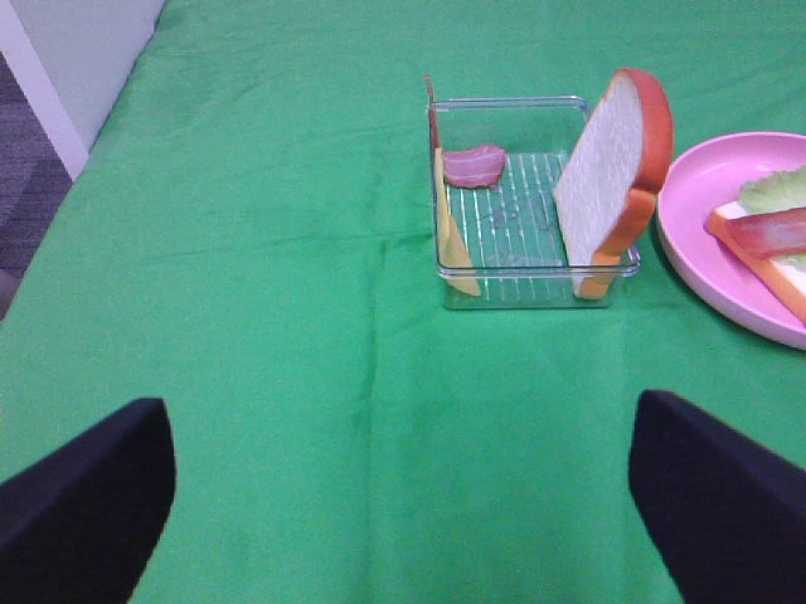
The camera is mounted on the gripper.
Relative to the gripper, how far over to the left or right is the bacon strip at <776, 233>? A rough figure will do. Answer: right: 27 cm
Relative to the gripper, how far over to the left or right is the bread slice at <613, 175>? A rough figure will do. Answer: right: 14 cm
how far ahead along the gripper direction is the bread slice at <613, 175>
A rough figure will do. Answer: 29 cm
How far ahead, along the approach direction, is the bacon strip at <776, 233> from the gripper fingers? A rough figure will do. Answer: 31 cm
